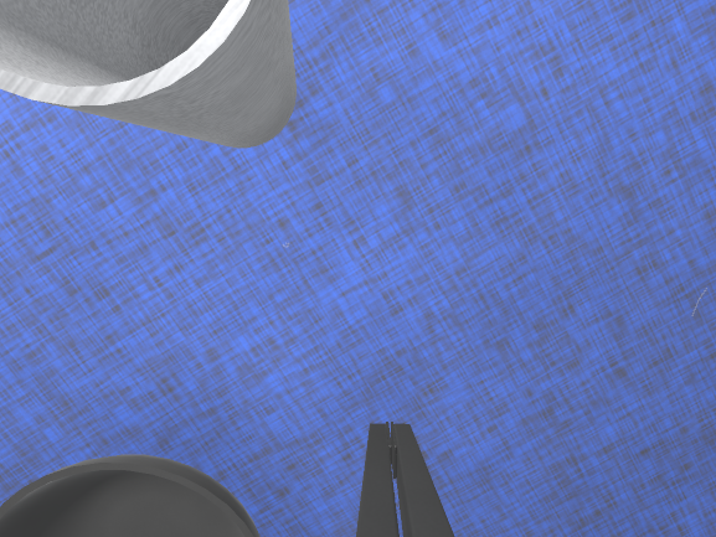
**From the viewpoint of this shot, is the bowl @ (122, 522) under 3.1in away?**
no

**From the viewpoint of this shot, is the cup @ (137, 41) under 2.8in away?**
no

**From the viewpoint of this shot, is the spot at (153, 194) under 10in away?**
yes

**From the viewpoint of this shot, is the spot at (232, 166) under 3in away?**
no

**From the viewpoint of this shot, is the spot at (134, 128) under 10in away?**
yes

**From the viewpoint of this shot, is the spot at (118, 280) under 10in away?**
yes

